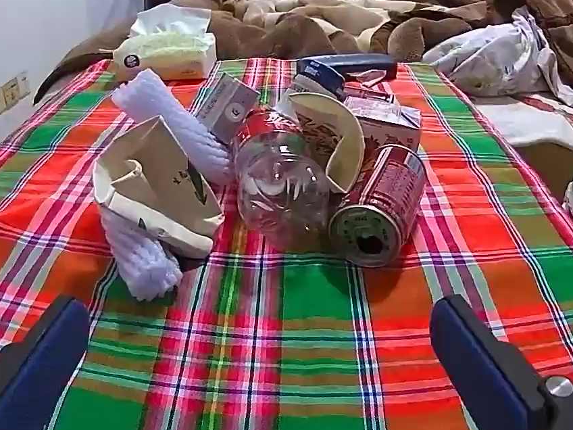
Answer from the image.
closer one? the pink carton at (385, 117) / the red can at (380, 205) The red can sits closer.
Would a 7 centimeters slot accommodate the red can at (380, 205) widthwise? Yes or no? yes
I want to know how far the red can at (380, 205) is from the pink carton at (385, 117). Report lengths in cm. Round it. Around 12 centimeters, point to point.
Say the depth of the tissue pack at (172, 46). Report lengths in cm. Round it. Depth: 56 centimeters.
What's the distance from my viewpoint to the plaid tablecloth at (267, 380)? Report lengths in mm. Its depth is about 192 millimeters.
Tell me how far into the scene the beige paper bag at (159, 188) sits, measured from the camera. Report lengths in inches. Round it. The depth is 11 inches.
